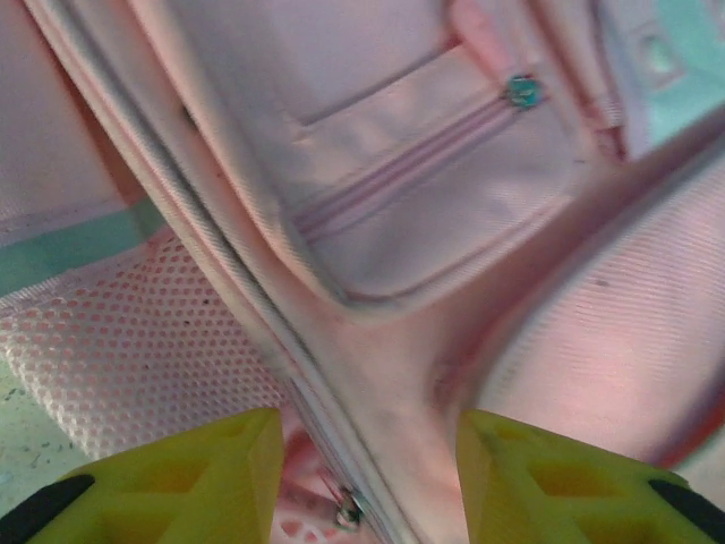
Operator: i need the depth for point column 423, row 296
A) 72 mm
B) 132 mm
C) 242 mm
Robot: B
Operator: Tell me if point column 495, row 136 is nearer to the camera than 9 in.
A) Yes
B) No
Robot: A
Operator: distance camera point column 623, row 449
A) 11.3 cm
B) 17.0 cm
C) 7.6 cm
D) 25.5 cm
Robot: B
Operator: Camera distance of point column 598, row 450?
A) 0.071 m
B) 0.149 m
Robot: A
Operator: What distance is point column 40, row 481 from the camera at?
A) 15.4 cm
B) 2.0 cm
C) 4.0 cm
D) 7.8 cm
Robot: A
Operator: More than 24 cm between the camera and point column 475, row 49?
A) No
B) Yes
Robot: A
